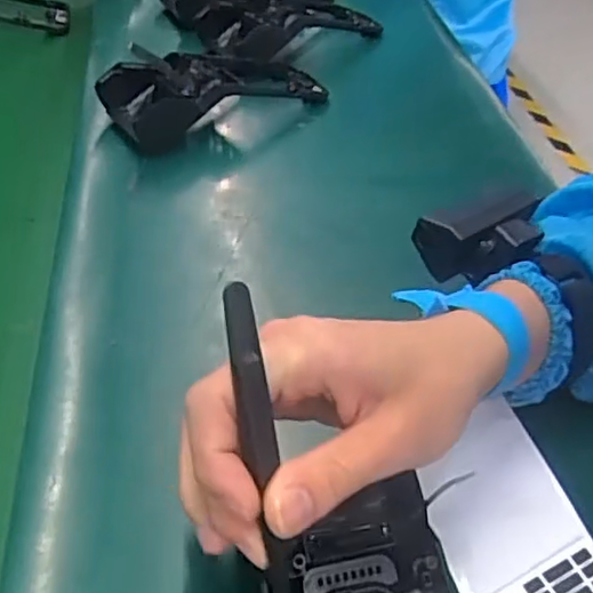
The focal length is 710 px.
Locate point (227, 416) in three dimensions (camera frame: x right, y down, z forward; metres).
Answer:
(-0.023, 0.041, 0.244)

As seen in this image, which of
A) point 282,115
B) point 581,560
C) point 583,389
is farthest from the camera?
point 282,115

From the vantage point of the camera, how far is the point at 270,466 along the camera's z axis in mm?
243

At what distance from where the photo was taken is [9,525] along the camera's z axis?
1.111 feet

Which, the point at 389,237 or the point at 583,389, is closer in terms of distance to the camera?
the point at 583,389

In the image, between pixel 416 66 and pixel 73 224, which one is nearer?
pixel 73 224

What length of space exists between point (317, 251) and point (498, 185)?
0.508 feet

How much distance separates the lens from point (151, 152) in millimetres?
557

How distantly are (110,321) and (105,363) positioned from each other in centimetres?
3.0

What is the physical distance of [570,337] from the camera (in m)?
0.339

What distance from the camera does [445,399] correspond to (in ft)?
0.900

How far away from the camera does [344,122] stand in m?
0.607

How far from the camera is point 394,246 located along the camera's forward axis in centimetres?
47.9

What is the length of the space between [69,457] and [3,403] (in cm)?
6.4

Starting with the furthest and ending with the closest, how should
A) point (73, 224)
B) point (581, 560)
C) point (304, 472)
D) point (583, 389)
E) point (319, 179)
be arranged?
point (319, 179) → point (73, 224) → point (583, 389) → point (581, 560) → point (304, 472)

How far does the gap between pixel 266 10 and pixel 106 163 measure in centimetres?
26.2

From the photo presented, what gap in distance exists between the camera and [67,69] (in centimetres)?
68.9

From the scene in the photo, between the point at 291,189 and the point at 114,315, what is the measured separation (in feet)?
0.576

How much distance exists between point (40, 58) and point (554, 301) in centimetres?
57.5

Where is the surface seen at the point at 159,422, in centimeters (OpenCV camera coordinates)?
(-7.0, 6.4, 36.6)

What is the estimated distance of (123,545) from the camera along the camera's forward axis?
31.8 centimetres

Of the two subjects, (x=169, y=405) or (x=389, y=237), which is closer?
(x=169, y=405)

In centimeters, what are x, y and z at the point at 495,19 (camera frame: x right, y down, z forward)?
(37.8, -52.6, 134.1)
